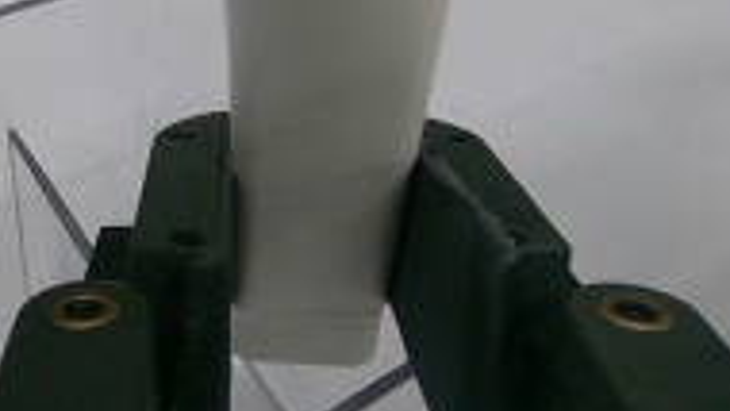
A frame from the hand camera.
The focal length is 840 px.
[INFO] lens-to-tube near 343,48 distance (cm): 6.9
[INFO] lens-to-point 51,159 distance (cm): 12.2
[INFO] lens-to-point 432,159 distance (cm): 8.4
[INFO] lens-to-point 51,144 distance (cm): 12.0
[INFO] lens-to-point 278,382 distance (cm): 18.7
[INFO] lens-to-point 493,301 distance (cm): 6.8
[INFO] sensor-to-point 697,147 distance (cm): 27.1
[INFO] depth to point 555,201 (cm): 24.3
